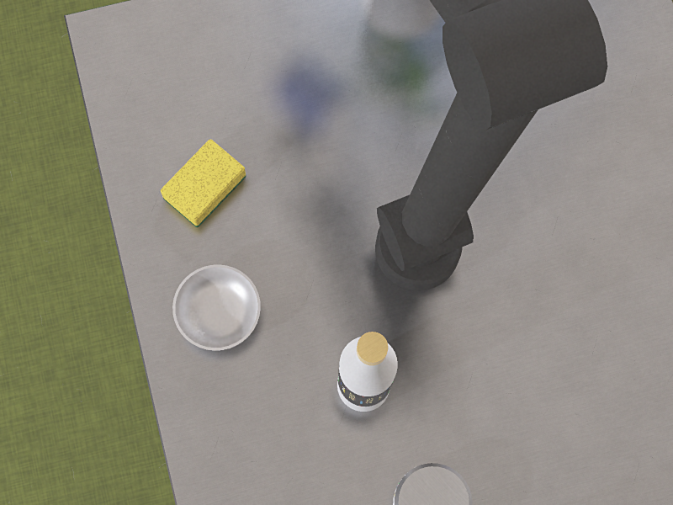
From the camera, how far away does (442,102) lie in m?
1.471

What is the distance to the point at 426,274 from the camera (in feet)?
4.519

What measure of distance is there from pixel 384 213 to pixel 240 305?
0.717ft

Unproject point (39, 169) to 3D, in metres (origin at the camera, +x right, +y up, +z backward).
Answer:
(-0.569, 0.159, -2.314)

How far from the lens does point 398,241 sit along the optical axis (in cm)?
128.1

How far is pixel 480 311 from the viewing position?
1403mm

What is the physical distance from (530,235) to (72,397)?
108.6 cm

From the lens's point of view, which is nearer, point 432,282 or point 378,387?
point 378,387

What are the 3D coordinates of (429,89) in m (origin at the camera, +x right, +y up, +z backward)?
(0.114, 0.199, -1.476)

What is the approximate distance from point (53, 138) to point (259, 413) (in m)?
1.141

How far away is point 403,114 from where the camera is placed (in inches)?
57.74

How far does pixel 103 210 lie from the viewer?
2.294m

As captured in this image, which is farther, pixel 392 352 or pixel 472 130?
pixel 392 352

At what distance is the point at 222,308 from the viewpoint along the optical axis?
1.395 metres

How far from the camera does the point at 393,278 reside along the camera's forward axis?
54.65 inches

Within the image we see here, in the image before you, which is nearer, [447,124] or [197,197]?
[447,124]

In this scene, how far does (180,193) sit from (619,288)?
0.525 meters
